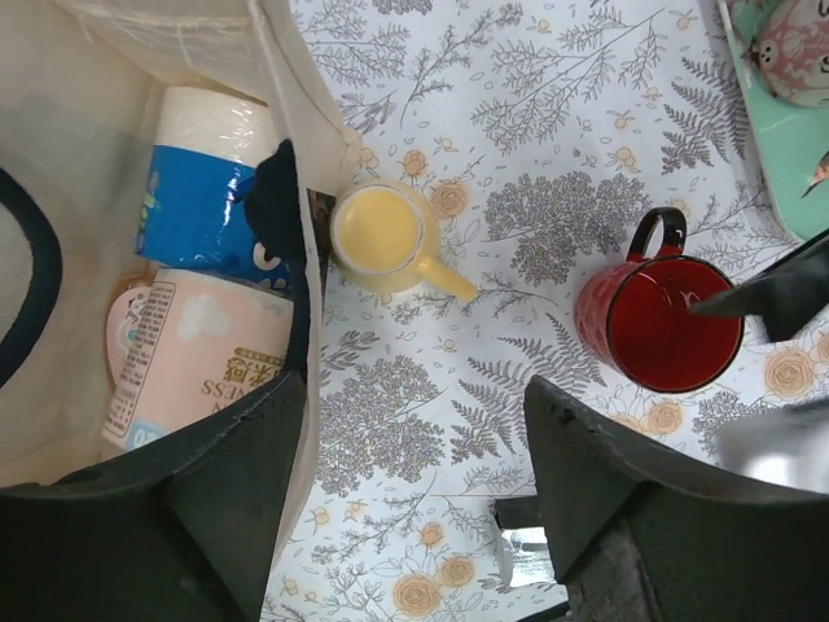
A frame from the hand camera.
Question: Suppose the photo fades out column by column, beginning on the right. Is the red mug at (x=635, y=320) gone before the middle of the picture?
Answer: yes

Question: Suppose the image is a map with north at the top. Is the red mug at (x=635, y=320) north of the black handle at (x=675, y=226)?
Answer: no

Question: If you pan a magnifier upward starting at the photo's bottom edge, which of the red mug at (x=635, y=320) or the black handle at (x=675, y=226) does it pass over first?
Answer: the red mug

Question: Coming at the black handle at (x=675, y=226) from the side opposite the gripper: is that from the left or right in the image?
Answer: right

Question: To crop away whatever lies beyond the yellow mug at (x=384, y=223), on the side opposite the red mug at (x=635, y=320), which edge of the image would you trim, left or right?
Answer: left

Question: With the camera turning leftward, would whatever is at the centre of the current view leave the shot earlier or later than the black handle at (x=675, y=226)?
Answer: later

